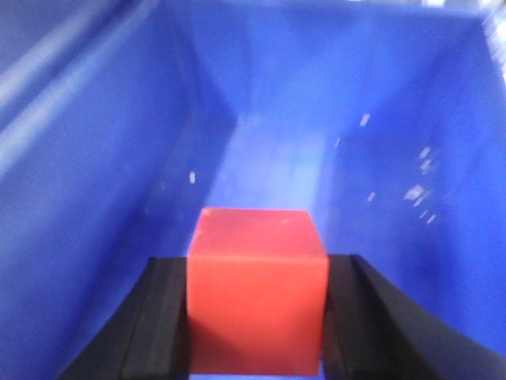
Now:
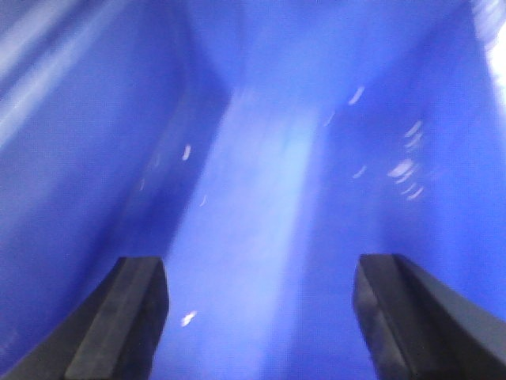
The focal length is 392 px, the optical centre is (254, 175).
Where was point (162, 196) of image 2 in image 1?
[166, 222]
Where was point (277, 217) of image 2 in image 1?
hidden
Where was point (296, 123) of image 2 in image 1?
[305, 144]
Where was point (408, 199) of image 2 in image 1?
[425, 222]
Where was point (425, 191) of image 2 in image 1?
[439, 219]
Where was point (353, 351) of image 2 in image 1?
out of view
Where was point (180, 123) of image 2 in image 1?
[185, 145]
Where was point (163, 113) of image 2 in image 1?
[168, 135]
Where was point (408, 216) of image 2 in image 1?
[425, 243]
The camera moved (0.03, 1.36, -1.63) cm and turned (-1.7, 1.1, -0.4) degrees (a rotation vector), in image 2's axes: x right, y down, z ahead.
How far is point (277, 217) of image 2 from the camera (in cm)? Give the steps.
Match in image 1: hidden, so can't triangulate
Depth ~ 41.3 cm
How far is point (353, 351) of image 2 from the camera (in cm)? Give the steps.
Match in image 1: out of view, so can't triangulate
Depth ~ 32.8 cm
